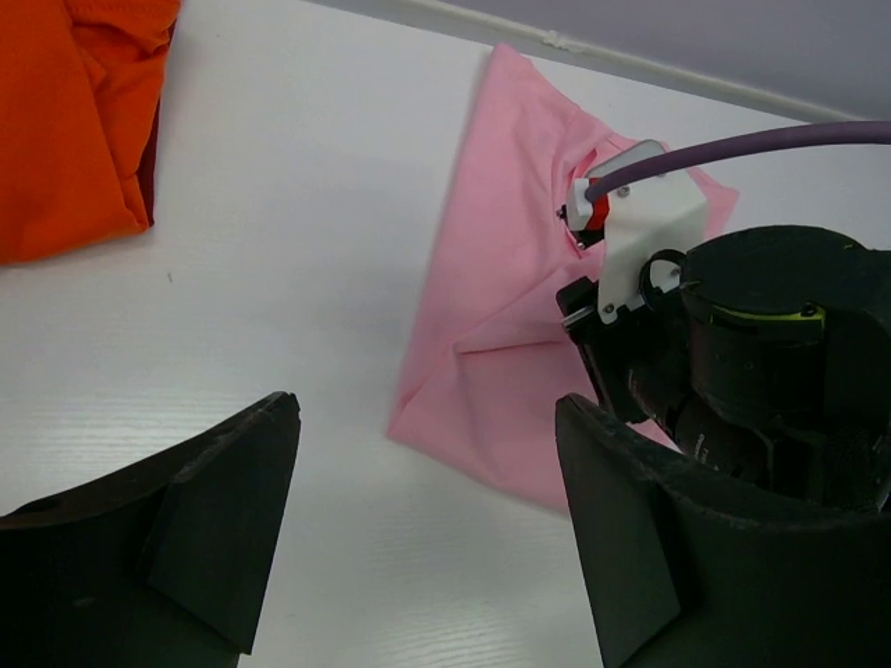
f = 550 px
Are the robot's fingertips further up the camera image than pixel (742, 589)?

yes

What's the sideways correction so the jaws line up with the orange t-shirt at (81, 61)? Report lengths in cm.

left: 20.5 cm

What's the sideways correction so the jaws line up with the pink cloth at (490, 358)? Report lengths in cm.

right: 3.7 cm

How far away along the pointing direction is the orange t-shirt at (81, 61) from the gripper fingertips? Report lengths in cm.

24.0 cm

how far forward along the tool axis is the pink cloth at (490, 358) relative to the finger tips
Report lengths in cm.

16.7 cm

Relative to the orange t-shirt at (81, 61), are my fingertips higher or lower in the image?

lower

